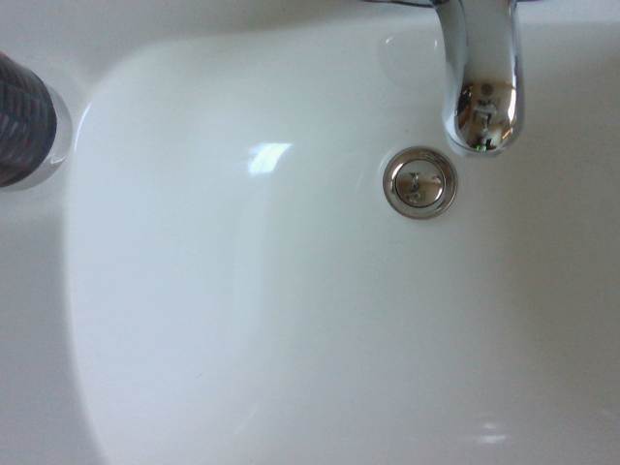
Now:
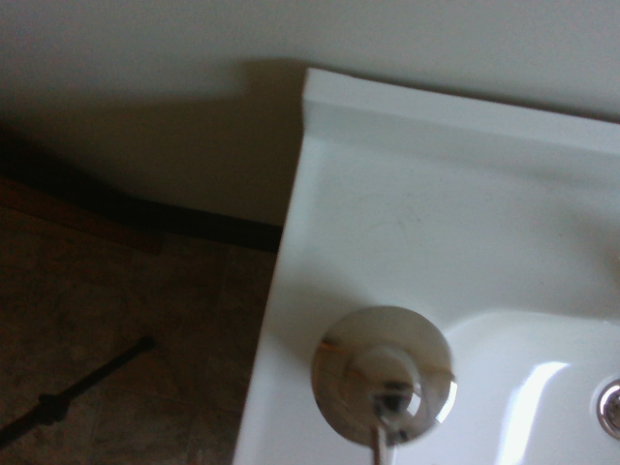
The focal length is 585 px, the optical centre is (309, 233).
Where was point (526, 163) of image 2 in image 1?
out of view
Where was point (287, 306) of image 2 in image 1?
out of view
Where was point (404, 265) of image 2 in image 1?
[73, 36]
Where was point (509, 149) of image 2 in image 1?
out of view
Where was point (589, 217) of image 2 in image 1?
out of view
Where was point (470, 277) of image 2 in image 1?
[154, 34]
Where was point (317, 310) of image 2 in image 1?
out of view
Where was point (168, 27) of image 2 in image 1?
out of view
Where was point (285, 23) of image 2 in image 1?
out of view
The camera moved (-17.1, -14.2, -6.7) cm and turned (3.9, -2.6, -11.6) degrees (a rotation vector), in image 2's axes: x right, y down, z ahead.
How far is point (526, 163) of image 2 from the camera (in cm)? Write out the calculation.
In image 1: out of view, so can't triangulate
Estimated depth: about 40.8 cm
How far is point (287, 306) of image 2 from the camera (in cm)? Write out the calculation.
In image 1: out of view, so can't triangulate
Estimated depth: about 43.6 cm
